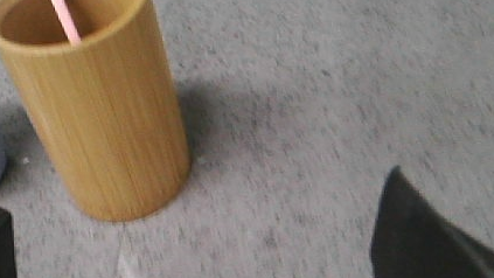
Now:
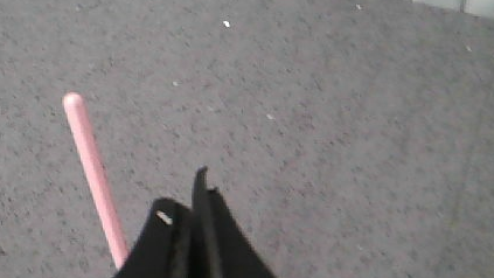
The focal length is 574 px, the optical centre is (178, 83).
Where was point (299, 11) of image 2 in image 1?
out of view
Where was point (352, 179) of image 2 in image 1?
out of view
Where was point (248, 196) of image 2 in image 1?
hidden
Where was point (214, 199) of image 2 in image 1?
on the gripper
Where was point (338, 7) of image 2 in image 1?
out of view
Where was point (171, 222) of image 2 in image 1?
on the gripper
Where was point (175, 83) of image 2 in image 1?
out of view
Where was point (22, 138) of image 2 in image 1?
out of view
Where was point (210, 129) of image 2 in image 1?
out of view
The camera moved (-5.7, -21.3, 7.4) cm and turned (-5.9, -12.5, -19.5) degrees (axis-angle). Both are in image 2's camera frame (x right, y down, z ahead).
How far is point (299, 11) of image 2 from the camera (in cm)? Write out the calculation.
In image 1: out of view, so can't triangulate
Depth ≈ 58.9 cm
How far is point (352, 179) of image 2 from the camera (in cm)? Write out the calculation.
In image 1: out of view, so can't triangulate
Depth ≈ 44.4 cm
